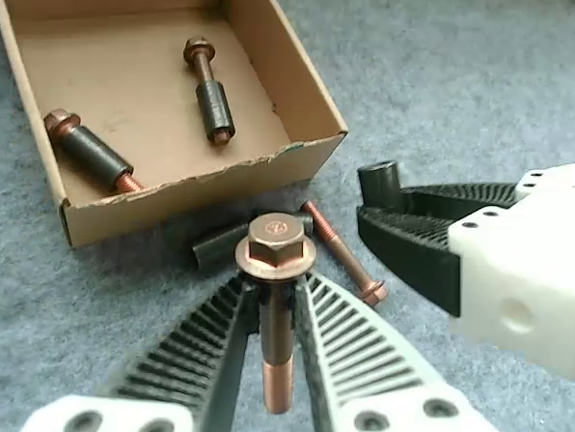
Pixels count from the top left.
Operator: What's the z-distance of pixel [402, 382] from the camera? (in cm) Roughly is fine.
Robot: 8 centimetres.
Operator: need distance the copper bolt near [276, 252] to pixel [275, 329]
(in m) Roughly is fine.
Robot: It comes to 0.03 metres.
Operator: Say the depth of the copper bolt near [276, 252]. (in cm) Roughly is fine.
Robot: It's 11 centimetres away.
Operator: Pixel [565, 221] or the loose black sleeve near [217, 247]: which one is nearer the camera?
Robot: Pixel [565, 221] is closer.
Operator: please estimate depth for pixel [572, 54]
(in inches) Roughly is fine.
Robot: Depth: 18 inches.
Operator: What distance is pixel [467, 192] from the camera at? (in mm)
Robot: Pixel [467, 192] sits about 187 millimetres away.
